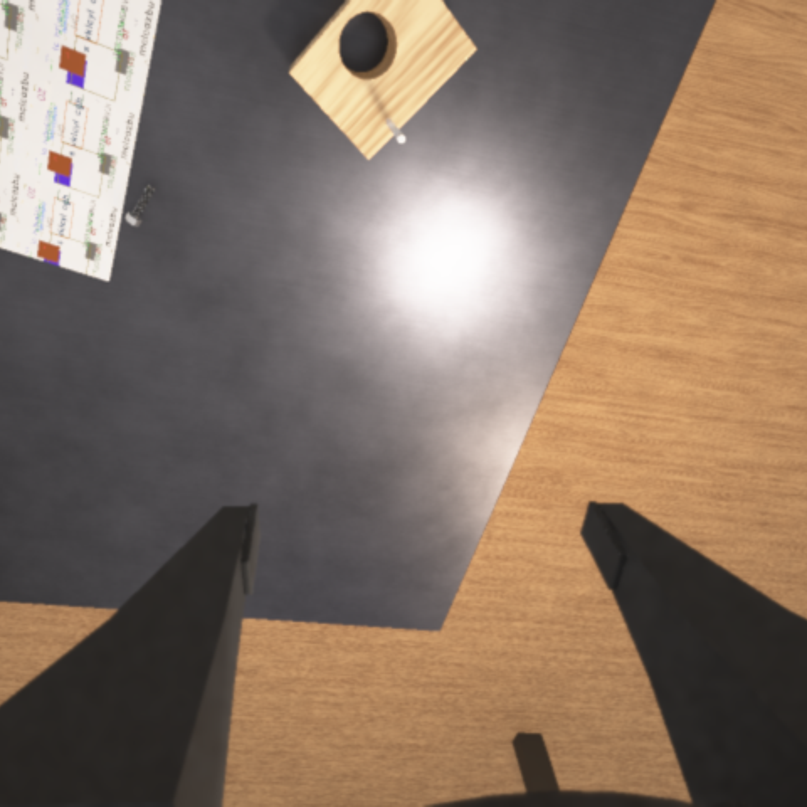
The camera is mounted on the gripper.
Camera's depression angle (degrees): 55
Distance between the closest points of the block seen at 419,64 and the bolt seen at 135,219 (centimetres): 13
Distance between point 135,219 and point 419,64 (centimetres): 23
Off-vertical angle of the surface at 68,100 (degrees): 90
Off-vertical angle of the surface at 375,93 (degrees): 90
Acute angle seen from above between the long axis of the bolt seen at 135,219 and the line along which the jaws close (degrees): 54
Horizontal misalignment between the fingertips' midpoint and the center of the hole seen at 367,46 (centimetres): 7
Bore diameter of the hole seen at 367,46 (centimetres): 4
